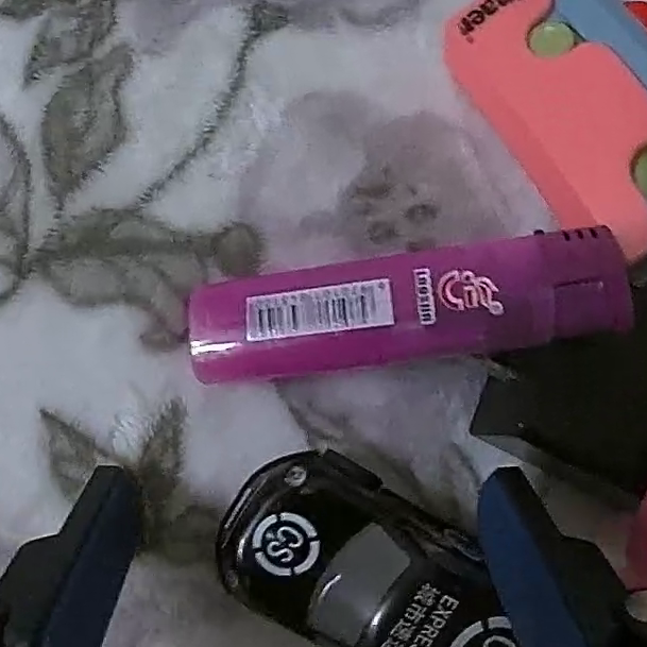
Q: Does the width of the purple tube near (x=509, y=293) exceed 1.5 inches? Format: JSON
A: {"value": false}
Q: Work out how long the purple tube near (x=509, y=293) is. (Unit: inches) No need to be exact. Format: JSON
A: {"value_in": 3}
